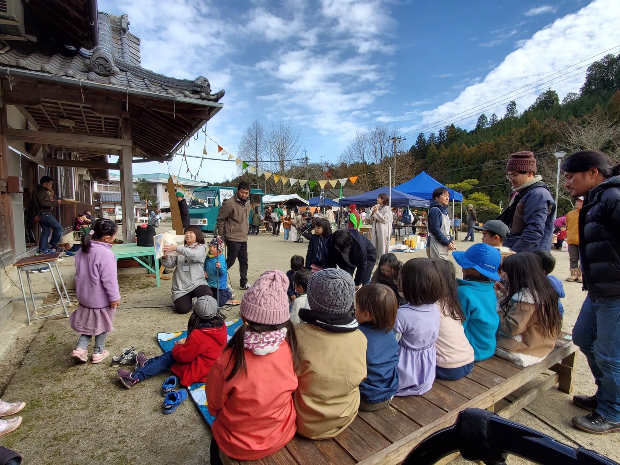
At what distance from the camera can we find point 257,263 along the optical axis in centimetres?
822

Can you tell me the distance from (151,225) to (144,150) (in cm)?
346

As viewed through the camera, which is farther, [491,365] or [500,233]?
[500,233]

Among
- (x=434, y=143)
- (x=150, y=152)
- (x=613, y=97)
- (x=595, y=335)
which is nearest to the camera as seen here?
(x=595, y=335)

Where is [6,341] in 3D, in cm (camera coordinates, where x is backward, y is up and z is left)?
(-320, -112, 311)

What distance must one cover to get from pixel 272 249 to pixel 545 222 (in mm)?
9366

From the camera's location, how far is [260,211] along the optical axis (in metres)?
22.5

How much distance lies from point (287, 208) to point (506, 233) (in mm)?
24837

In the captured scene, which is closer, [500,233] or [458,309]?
[458,309]

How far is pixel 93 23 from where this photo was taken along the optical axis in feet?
15.5

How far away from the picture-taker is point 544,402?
248cm

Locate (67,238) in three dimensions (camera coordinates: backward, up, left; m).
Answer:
(-10.05, -0.18, 7.79)

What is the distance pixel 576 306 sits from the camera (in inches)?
191

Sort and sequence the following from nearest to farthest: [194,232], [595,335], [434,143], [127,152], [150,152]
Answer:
1. [595,335]
2. [194,232]
3. [127,152]
4. [150,152]
5. [434,143]

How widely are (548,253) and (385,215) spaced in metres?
4.25

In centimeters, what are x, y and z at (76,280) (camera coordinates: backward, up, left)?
(-275, -42, 206)

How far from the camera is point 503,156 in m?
31.5

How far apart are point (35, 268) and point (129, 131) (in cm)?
290

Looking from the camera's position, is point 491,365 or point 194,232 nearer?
point 491,365

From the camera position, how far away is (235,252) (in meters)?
5.09

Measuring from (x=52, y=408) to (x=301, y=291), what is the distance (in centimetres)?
208

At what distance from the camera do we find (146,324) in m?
3.79

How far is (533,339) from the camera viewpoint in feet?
7.06
